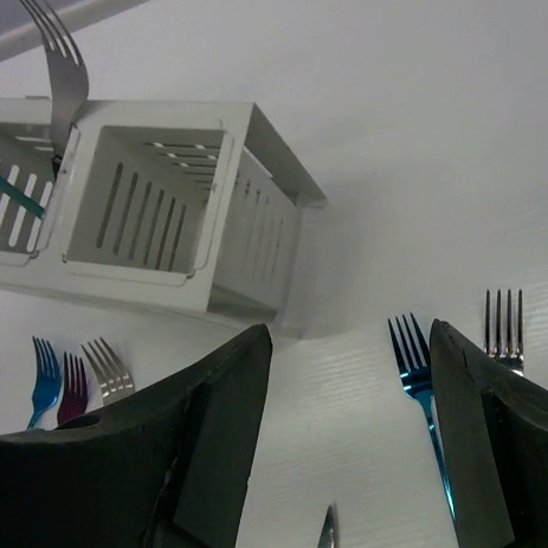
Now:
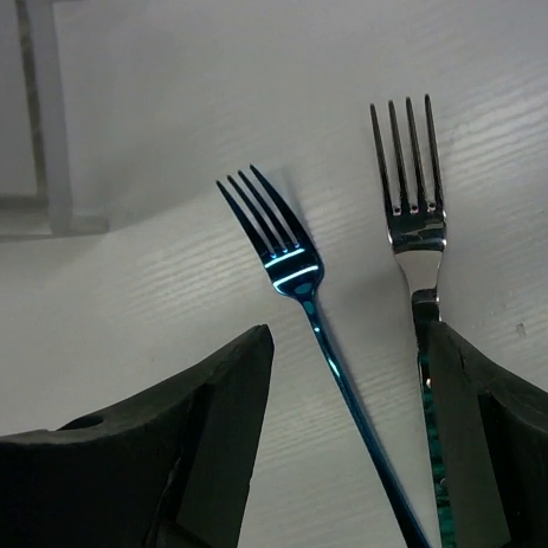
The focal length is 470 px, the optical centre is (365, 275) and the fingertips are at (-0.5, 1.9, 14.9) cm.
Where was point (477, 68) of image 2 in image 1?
out of view
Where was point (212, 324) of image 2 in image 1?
[356, 411]
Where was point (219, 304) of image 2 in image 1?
[364, 397]
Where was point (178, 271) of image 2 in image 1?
[341, 371]
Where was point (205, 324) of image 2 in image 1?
[351, 410]
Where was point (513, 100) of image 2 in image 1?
out of view
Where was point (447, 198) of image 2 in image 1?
[525, 351]
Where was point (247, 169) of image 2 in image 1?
[408, 315]
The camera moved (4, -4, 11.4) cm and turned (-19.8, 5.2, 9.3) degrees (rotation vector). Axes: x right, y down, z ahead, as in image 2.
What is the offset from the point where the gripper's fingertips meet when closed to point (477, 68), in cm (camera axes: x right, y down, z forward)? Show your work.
In image 1: out of view, so can't triangulate
Depth by eye: about 17.9 cm
Right of the camera = (x - centre x) * depth / focal length = (477 - 365) * 17.9 / 470 = 4.3 cm
Down from the camera = (y - centre y) * depth / focal length = (68 - 275) * 17.9 / 470 = -7.9 cm
From the fingertips = (right, down, depth) - fingertips = (4.3, -7.9, 17.9) - (-0.5, 1.9, 14.9) = (4.8, -9.8, 3.0) cm
Would closing now pinch that exact spot? no
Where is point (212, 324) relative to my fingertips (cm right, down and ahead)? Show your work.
In image 1: (356, 411)
Lens distortion: small
With the camera's turn undone = (356, 411) rotated by (19.8, -5.2, -9.3) degrees = (322, 249)
Parallax in x = 322 - 212 = 110 px
Pixels from centre = 322 - 365 = -43 px
Depth = (focal length * move right - pixels from centre * move ahead) / parallax = (470 * 4 - (-43) * 11.4) / 110 = (1880 - (-490.2)) / 110 = 2370.2 / 110 = 21.5 cm
Right of the camera = (x - centre x) * depth / focal length = (212 - 365) * 21.5 / 470 = -7.0 cm
Down from the camera = (y - centre y) * depth / focal length = (324 - 275) * 21.5 / 470 = 2.2 cm
From the fingertips = (right, down, depth) - fingertips = (-7.0, 2.2, 21.5) - (-0.5, 1.9, 14.9) = (-6.5, 0.3, 6.6) cm
Would closing now pinch that exact spot? no
